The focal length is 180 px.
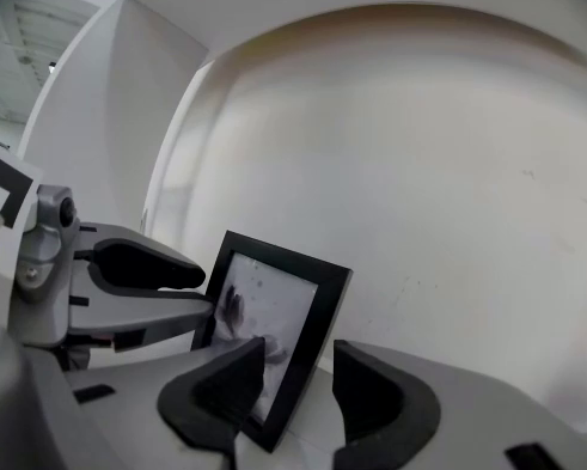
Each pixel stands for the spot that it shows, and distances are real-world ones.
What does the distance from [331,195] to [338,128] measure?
83mm

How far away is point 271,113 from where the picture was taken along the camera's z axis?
0.257 m

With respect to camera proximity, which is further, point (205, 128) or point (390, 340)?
point (205, 128)

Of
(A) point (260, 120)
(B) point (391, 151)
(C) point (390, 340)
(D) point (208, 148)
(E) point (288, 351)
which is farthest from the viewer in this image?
(D) point (208, 148)

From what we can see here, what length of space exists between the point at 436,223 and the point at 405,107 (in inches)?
5.00

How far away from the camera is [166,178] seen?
470 millimetres

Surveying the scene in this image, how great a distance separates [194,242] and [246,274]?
9.44 inches

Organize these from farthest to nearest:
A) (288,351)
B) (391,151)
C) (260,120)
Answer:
(260,120)
(391,151)
(288,351)

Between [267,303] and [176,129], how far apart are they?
2.274 feet

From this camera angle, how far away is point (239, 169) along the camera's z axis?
0.894ft

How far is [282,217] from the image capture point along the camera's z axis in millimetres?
209

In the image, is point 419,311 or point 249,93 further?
point 249,93

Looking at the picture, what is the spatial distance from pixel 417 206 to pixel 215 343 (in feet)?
0.663

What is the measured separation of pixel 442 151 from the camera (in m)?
0.127

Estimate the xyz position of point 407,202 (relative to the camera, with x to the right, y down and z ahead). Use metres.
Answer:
(0.097, -0.030, 0.140)

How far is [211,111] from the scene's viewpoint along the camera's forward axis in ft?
1.283

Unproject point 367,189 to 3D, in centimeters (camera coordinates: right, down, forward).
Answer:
(6.9, -4.4, 16.1)

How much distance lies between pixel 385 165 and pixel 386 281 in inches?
4.20

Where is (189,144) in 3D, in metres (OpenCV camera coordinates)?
(-0.273, -0.244, 0.421)

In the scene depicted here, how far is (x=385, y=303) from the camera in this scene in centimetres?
13.4

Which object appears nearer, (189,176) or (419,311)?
(419,311)

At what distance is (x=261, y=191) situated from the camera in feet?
0.775

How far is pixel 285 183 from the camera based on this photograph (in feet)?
0.708
